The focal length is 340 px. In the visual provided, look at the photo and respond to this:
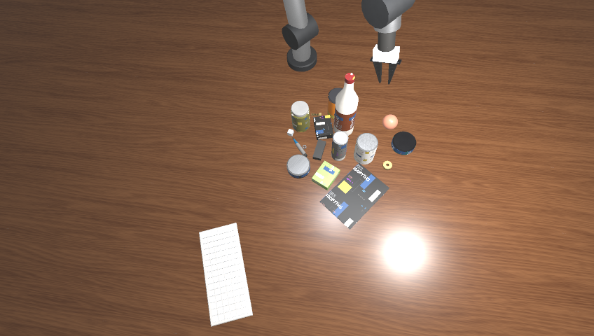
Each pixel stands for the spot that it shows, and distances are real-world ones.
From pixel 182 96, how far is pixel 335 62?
0.664m

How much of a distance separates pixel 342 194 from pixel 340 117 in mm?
268

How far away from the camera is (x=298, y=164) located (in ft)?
3.977

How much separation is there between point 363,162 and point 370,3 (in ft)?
1.718

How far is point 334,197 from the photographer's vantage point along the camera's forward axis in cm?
117.8

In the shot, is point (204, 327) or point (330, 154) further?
point (330, 154)

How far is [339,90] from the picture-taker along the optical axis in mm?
1246

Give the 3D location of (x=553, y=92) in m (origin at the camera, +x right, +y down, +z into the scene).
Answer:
(1.001, -0.297, 1.318)

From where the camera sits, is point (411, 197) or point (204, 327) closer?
point (204, 327)

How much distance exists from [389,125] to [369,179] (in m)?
0.221

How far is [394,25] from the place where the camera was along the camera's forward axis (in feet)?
3.043

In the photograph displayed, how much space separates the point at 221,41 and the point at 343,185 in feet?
2.884

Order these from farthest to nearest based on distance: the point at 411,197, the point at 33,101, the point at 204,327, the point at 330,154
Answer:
1. the point at 33,101
2. the point at 330,154
3. the point at 411,197
4. the point at 204,327

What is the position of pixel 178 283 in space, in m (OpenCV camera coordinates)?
(-0.386, 0.377, 1.098)

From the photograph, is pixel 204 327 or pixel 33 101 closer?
pixel 204 327

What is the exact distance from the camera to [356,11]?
156.1cm

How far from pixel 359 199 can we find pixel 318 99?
0.454 meters

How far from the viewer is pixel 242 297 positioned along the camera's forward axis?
1.053 meters

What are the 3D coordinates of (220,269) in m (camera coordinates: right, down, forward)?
(-0.248, 0.330, 1.092)

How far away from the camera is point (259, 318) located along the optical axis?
1.041m

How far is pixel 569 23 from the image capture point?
145.7cm

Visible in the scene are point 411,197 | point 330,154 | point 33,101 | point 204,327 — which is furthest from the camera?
point 33,101

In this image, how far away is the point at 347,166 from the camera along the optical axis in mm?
1237
